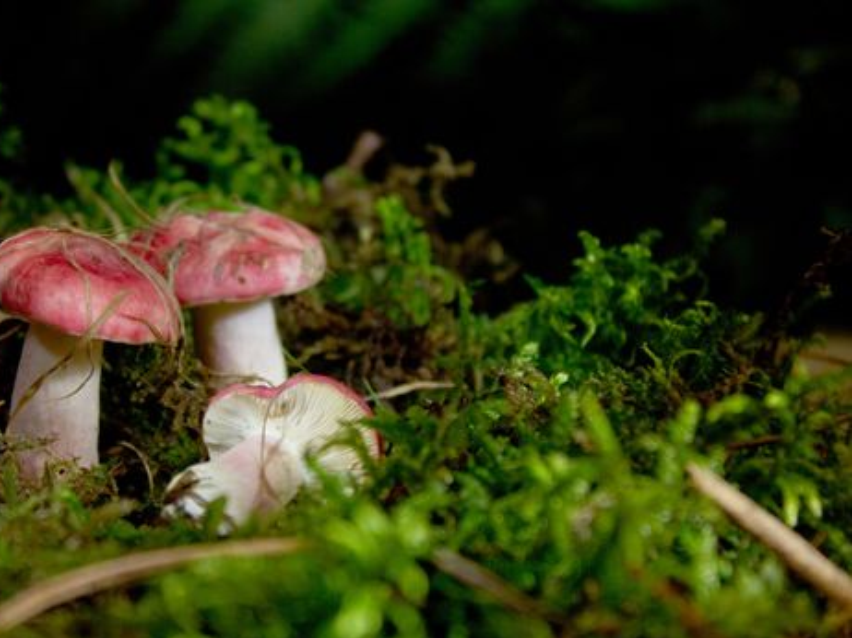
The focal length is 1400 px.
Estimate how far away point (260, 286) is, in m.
0.366
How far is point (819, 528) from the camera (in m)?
0.291
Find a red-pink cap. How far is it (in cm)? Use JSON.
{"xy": [80, 286], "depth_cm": 32.3}
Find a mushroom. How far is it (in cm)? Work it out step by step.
Position in the image: (71, 334)
Edges: (37, 480), (85, 233)
Span in pixels = √((85 - 37)² + (480 - 233)²) = 252 px
Actual span ≈ 6.1 cm
Distance = focal length × actual span / span in pixels = 1400 × 6.1 / 252 = 33.9 cm
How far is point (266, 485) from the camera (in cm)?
31.2
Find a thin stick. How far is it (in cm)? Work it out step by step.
Position in the image: (412, 388)
Edges: (367, 397), (454, 384)
Span in pixels = √((454 - 367)² + (397 - 384)²) = 88 px
Actual span ≈ 2.3 cm
Distance = focal length × actual span / span in pixels = 1400 × 2.3 / 88 = 36.6 cm
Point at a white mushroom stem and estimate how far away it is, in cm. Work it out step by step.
Position in the image: (56, 401)
Edges: (37, 480), (61, 332)
Span in pixels = √((61 - 37)² + (480 - 332)²) = 150 px
Actual span ≈ 3.7 cm
Distance = focal length × actual span / span in pixels = 1400 × 3.7 / 150 = 34.5 cm
